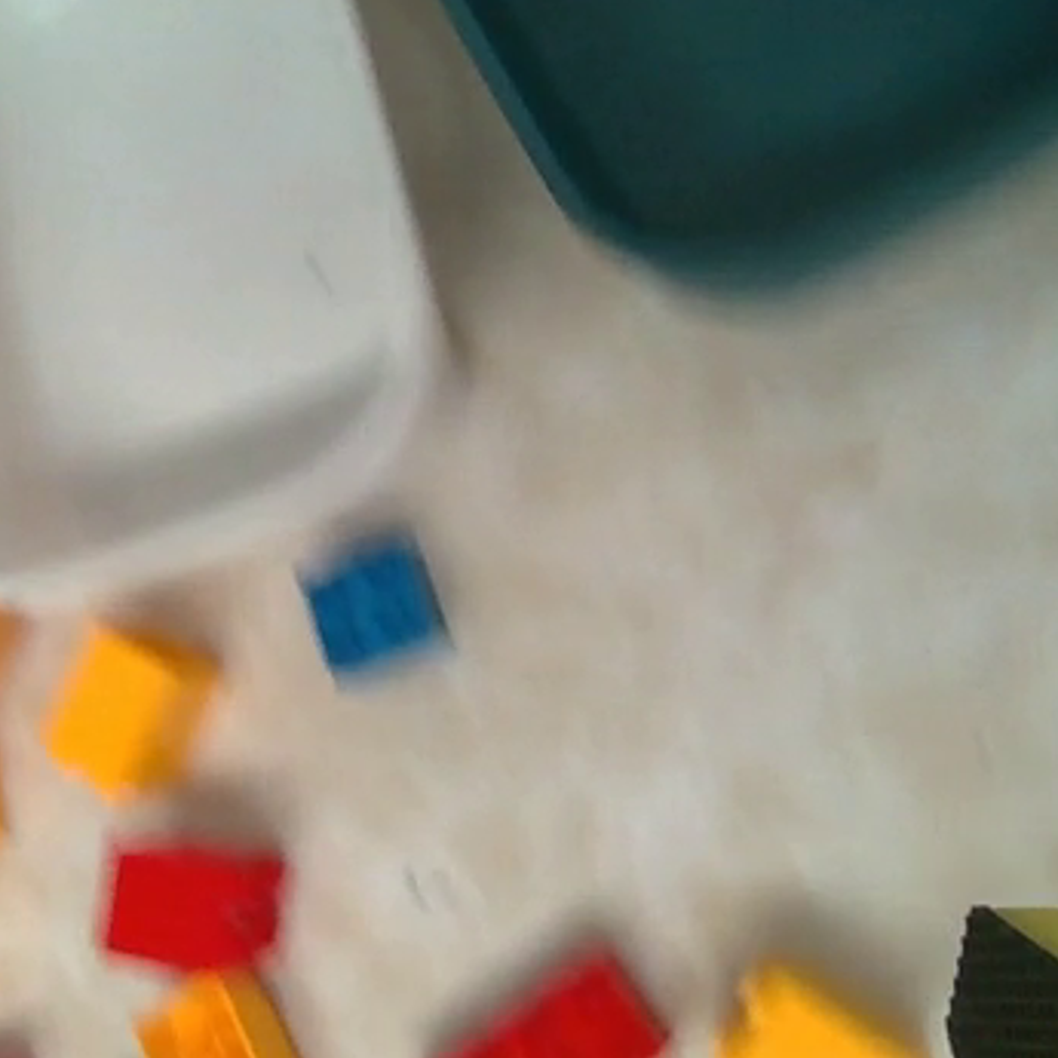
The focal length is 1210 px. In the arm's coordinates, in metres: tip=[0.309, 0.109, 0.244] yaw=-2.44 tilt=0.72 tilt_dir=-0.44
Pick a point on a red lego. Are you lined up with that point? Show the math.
Red lego: pixel (581, 1035)
Going straight down, the gripper lands at: (773, 811)
Error right in the image ≈ -0.047 m
Error up in the image ≈ -0.053 m
Image right, in the arm's axes = (cos(yaw), sin(yaw)) = (cos(-2.44), sin(-2.44)) = (-0.764, -0.645)
Image up, in the arm's axes = (-sin(yaw), cos(yaw)) = (0.645, -0.764)
Move = error right * image right + error up * image up = -0.047 * (-0.764, -0.645) + (-0.053) * (0.645, -0.764) = (0.002, 0.071) m
New position = tip + move = (0.309, 0.109) + (0.002, 0.071) = (0.311, 0.180) m
Length of the move = sqrt(0.002^2 + 0.071^2) = 0.071 m
Lined up (within 0.02 m)? 0.071 >= 0.02, so no
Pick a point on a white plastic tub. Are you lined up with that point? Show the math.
White plastic tub: pixel (145, 317)
Going straight down, the gripper lands at: (773, 811)
Error right in the image ≈ -0.189 m
Error up in the image ≈ 0.153 m
Image right, in the arm's axes = (cos(yaw), sin(yaw)) = (cos(-2.44), sin(-2.44)) = (-0.764, -0.645)
Image up, in the arm's axes = (-sin(yaw), cos(yaw)) = (0.645, -0.764)
Move = error right * image right + error up * image up = -0.189 * (-0.764, -0.645) + 0.153 * (0.645, -0.764) = (0.243, 0.005) m
New position = tip + move = (0.309, 0.109) + (0.243, 0.005) = (0.552, 0.114) m
Length of the move = sqrt(0.243^2 + 0.005^2) = 0.243 m
Lined up (within 0.02 m)? 0.243 >= 0.02, so no
